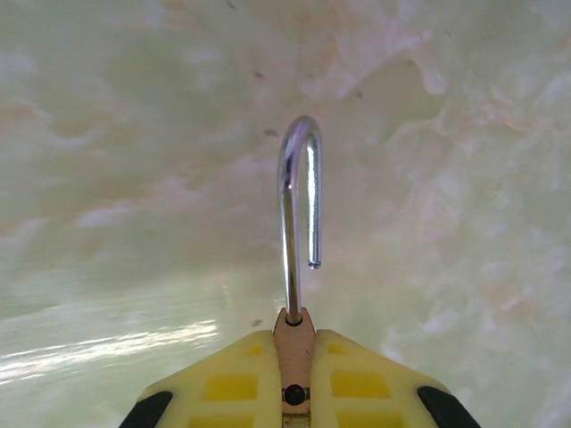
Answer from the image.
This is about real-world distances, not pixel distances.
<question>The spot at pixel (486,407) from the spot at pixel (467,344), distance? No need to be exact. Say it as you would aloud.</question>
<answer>Two inches</answer>
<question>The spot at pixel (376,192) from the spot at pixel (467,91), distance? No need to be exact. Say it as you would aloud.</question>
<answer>Two inches</answer>
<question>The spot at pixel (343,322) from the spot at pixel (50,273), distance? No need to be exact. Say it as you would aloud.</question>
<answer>Four inches</answer>
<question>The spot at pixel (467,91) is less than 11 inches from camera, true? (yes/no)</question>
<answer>Yes</answer>
